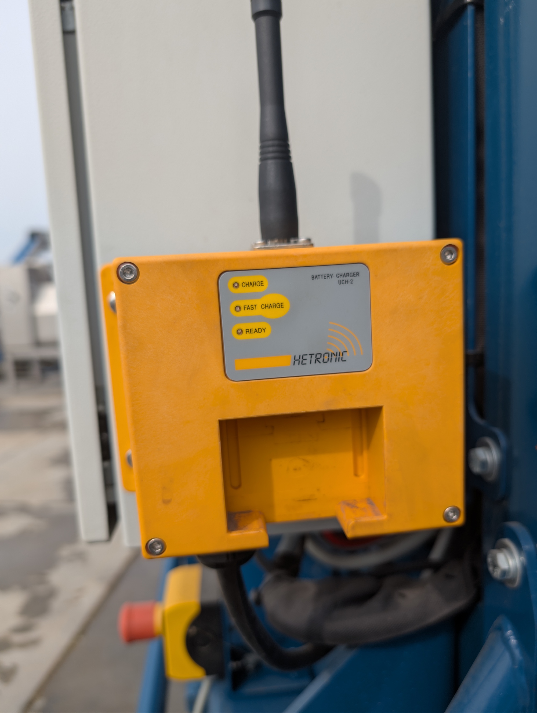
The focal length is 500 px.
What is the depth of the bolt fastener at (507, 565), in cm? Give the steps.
Edges: (507, 538), (507, 586)
Actual size ≈ 3.2 cm
Size in pixels = 586 - 538 = 48 px
Distance from the camera = focal length * actual size / size in pixels = 500 * 3.2 / 48 = 33.3 cm
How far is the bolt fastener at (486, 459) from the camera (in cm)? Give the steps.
Edges: (487, 436), (487, 482)
Actual size ≈ 3.1 cm
Size in pixels = 482 - 436 = 46 px
Distance from the camera = focal length * actual size / size in pixels = 500 * 3.1 / 46 = 33.7 cm
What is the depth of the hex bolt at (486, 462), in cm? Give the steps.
Edges: (487, 436), (488, 482)
Actual size ≈ 3.1 cm
Size in pixels = sqrt((488 - 487)^2 + (482 - 436)^2) = 46 px
Distance from the camera = focal length * actual size / size in pixels = 500 * 3.1 / 46 = 33.7 cm
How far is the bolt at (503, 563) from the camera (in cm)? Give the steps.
Edges: (508, 538), (508, 587)
Actual size ≈ 3.2 cm
Size in pixels = 587 - 538 = 49 px
Distance from the camera = focal length * actual size / size in pixels = 500 * 3.2 / 49 = 32.7 cm
